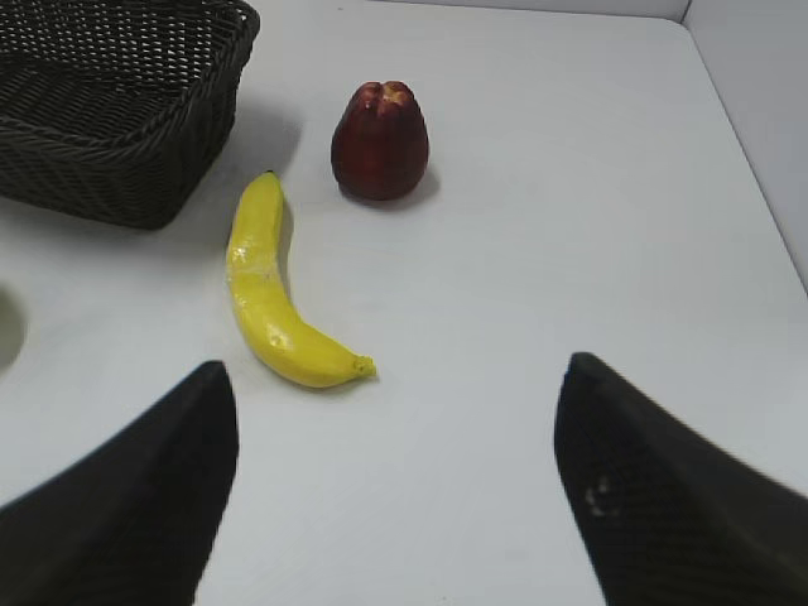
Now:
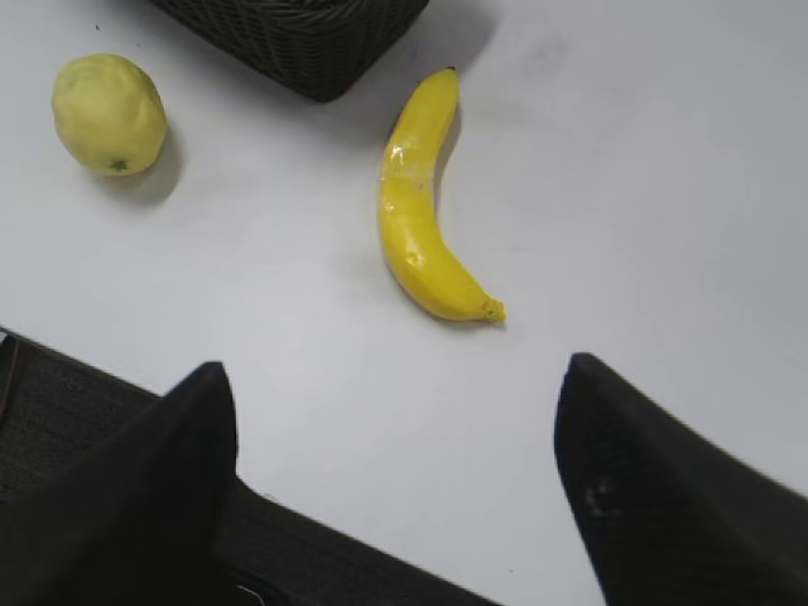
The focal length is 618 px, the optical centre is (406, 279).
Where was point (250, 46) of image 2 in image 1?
[70, 195]
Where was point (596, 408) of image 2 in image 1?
on the gripper
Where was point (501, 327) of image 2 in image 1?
[375, 379]
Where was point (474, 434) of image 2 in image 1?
[378, 484]
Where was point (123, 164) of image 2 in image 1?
out of view
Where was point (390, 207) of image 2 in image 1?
[243, 302]
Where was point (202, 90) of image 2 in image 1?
[30, 249]
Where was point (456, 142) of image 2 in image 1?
[292, 232]
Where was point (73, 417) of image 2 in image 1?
out of view
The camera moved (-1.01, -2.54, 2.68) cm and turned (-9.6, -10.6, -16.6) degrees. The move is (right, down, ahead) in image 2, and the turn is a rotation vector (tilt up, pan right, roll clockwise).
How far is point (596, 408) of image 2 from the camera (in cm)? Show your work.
Same point in image 1: it moves with the camera, so can't triangulate
Depth by eye ≈ 10.1 cm
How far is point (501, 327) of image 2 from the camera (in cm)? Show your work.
Same point in image 1: (375, 379)
Lens distortion: small
With the camera's turn undone = (375, 379) rotated by (9.6, 10.6, 16.6) degrees = (476, 280)
Disparity in y = 280 - 327 = -47 px
Pixels from centre = 280 - 279 = 1 px
Depth = (focal length * move down - pixels from centre * move ahead) / disparity = (618 * (-2.54) - 1 * 2.68) / (-47) = (-1569.72 - 2.68) / (-47) = -1572.4 / (-47) = 33.5 cm
